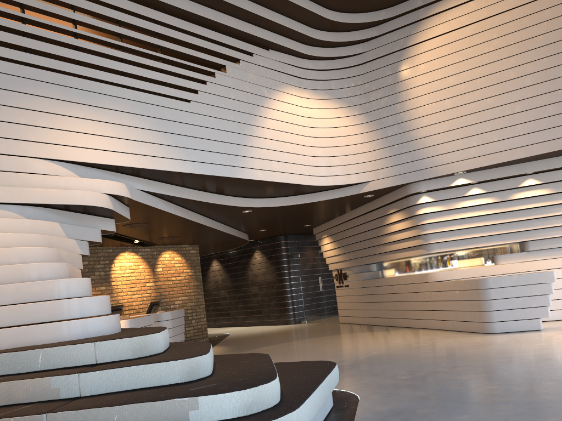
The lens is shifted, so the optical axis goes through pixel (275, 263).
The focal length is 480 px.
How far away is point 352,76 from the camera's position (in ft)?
29.4

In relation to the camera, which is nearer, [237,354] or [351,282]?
[237,354]

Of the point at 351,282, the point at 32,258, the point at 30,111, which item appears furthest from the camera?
the point at 351,282

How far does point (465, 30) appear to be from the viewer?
7.93 metres

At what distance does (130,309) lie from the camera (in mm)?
11311

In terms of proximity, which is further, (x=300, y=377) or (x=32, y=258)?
(x=32, y=258)

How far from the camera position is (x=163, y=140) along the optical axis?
653 centimetres

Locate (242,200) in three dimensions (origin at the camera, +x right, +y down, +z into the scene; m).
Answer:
(-0.61, -1.15, 8.93)

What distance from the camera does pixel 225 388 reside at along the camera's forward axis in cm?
303

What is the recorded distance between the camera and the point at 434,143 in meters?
8.23

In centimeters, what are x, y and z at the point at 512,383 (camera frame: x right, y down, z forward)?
(221, 113, 451)

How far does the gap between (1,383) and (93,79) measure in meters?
4.13

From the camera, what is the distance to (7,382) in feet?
10.8

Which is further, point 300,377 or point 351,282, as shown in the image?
point 351,282

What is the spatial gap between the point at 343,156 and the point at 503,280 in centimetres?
348

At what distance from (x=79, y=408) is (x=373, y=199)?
25.9ft

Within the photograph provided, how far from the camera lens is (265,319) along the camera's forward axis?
15.1 m

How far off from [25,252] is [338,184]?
573 cm

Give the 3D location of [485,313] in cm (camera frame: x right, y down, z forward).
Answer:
(342, 83, 786)

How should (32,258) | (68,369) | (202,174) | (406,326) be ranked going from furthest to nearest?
(406,326) > (202,174) > (32,258) > (68,369)

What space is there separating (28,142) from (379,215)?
6791 millimetres

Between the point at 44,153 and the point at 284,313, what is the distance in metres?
9.97

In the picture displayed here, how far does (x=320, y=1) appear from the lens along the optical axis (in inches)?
315
